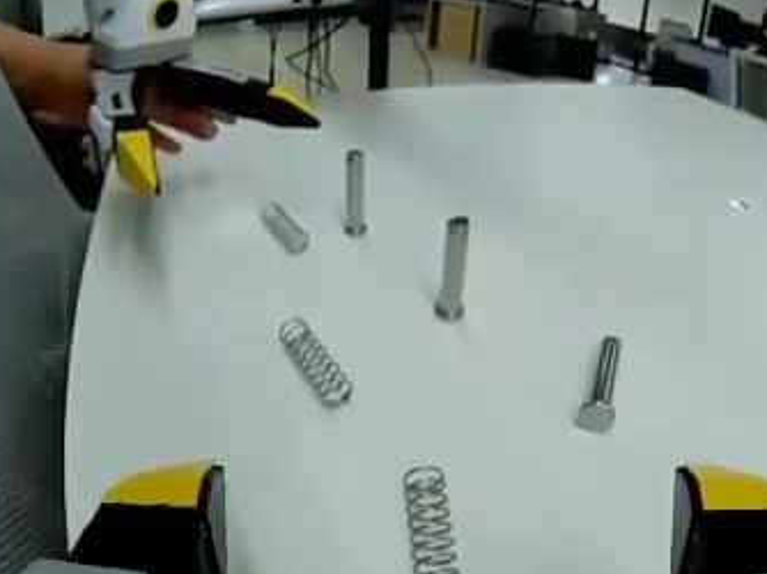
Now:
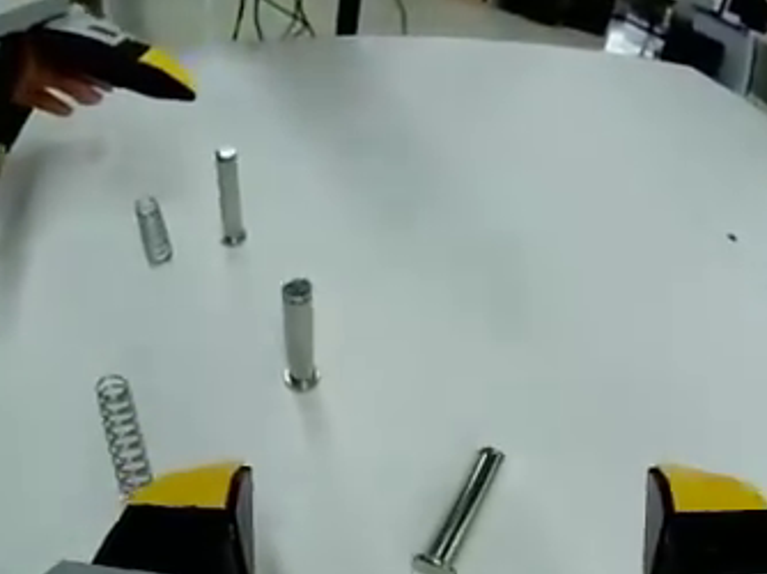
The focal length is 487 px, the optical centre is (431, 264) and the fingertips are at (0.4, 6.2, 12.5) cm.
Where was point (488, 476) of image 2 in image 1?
[614, 354]
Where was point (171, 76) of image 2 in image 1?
[296, 107]
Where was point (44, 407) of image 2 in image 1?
[222, 360]
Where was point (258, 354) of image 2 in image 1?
[404, 303]
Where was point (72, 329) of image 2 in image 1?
[232, 303]
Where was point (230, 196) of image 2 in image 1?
[356, 192]
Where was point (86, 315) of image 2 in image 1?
[242, 292]
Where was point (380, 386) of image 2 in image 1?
[509, 314]
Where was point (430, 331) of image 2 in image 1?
[534, 279]
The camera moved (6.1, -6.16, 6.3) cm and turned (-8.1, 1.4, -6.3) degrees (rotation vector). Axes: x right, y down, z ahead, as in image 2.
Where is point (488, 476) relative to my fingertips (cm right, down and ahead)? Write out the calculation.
Match in image 1: (614, 354)
Lens distortion: large, but it mostly cancels out here
Corrected for the turn = (614, 354) rotated by (8.1, -1.4, 6.3) degrees = (590, 302)
Parallax in y = 302 - 476 = -174 px
Pixels from centre = 302 - 264 = 38 px
Depth = (focal length * move down - pixels from centre * move ahead) / parallax = (487 * (-6.16) - 38 * 6.3) / (-174) = (-2999.92 - 239.4) / (-174) = -3239.32 / (-174) = 18.6 cm
Right of the camera: about 2.3 cm
Down from the camera: about 8.7 cm
Offset = (right, down, depth) - fingertips = (2.3, 8.7, 18.6) - (0.4, 6.2, 12.5) = (1.9, 2.5, 6.1) cm
Would the fingertips close on that exact spot? no
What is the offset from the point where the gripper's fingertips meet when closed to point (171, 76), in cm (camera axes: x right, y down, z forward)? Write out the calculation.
Match in image 1: (296, 107)
Lens distortion: too large to triangulate
Estimated depth: about 24.8 cm
Right of the camera: about -15.7 cm
Down from the camera: about -11.3 cm
Offset = (right, down, depth) - fingertips = (-15.7, -11.3, 24.8) - (0.4, 6.2, 12.5) = (-16.1, -17.5, 12.3) cm
Would the fingertips close on that exact spot? no
